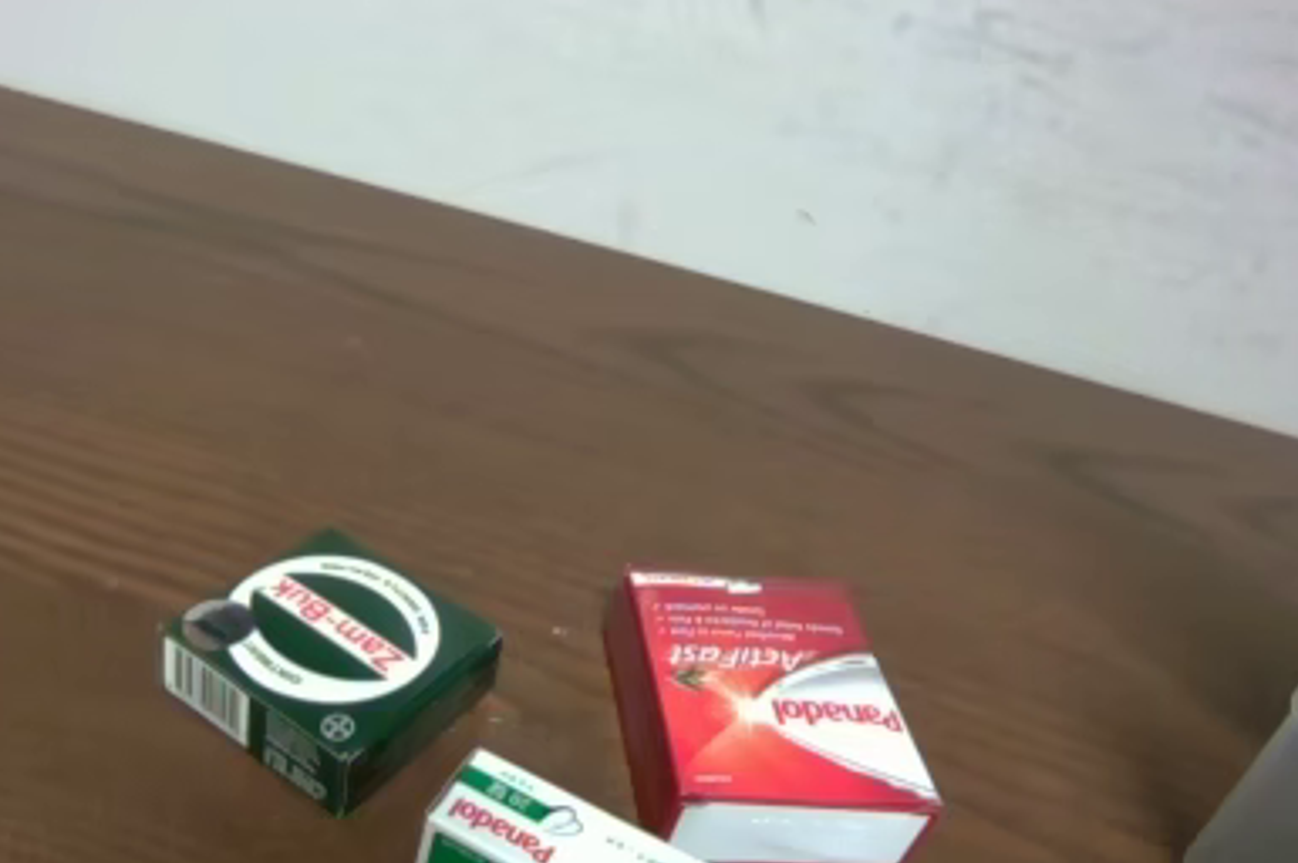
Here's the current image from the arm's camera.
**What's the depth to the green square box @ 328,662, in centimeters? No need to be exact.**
around 28 centimeters

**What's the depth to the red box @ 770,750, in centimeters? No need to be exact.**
around 28 centimeters

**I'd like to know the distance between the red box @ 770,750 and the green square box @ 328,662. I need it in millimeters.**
around 115 millimeters

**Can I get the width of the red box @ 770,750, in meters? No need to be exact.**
around 0.08 meters

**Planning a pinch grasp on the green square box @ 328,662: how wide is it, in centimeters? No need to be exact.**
around 7 centimeters

